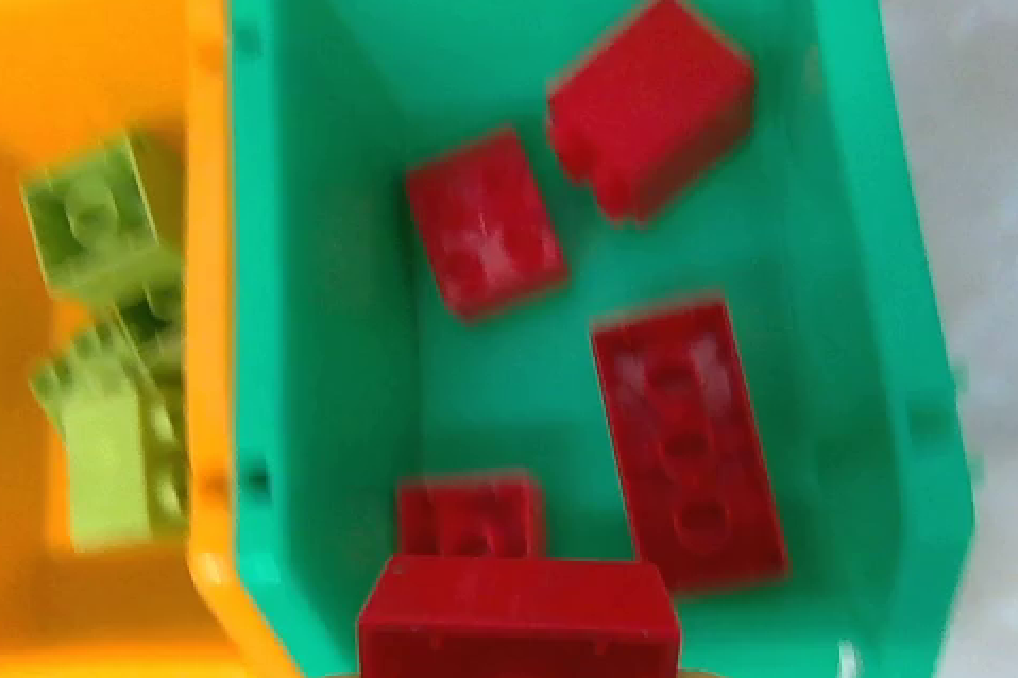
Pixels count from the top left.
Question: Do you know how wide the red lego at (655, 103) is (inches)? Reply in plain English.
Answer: To fit around the red lego at (655, 103), the fingers should spread 1.9 in.

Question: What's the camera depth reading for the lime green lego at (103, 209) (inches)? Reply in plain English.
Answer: The lime green lego at (103, 209) lies at roughly 8.4 in from the camera.

